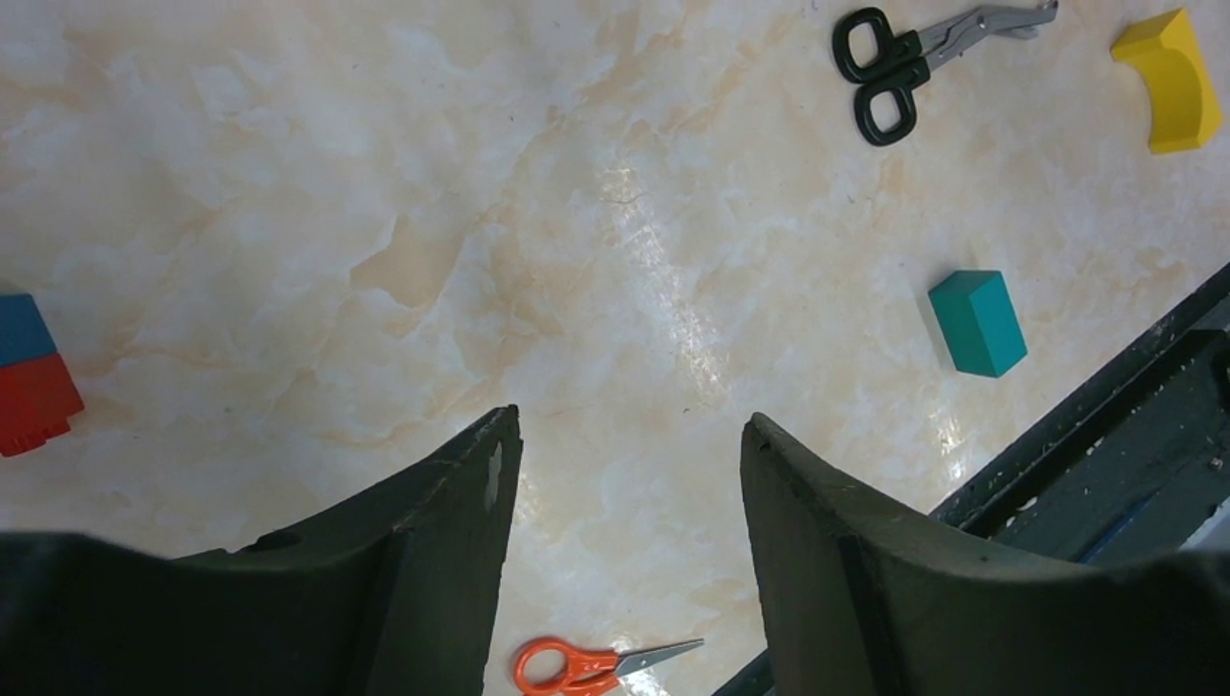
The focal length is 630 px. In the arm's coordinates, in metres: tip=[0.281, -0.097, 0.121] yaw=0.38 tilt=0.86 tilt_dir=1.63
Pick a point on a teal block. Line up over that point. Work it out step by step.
Teal block: at (971, 303)
Spot straight below the gripper: (530, 379)
Gap right in the image ≈ 0.214 m
Gap up in the image ≈ 0.032 m
Image right, in the arm's axes = (cos(yaw), sin(yaw)) = (cos(0.38), sin(0.38)) = (0.929, 0.371)
Image up, in the arm's axes = (-sin(yaw), cos(yaw)) = (-0.371, 0.929)
Move = gap right * image right + gap up * image up = 0.214 * (0.929, 0.371) + 0.032 * (-0.371, 0.929) = (0.187, 0.109) m
New position = tip + move = (0.281, -0.097) + (0.187, 0.109) = (0.468, 0.012) m
Distance to move = sqrt(0.187^2 + 0.109^2) = 0.216 m
Lined up to begin with (within 0.02 m)? 0.216 >= 0.02, so no
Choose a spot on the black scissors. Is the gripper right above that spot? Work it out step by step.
Black scissors: at (911, 54)
Spot straight below the gripper: (530, 379)
Gap right in the image ≈ 0.183 m
Gap up in the image ≈ 0.151 m
Image right, in the arm's axes = (cos(yaw), sin(yaw)) = (cos(0.38), sin(0.38)) = (0.929, 0.371)
Image up, in the arm's axes = (-sin(yaw), cos(yaw)) = (-0.371, 0.929)
Move = gap right * image right + gap up * image up = 0.183 * (0.929, 0.371) + 0.151 * (-0.371, 0.929) = (0.114, 0.208) m
New position = tip + move = (0.281, -0.097) + (0.114, 0.208) = (0.395, 0.111) m
Distance to move = sqrt(0.114^2 + 0.208^2) = 0.237 m
Lined up (within 0.02 m)? 0.237 >= 0.02, so no
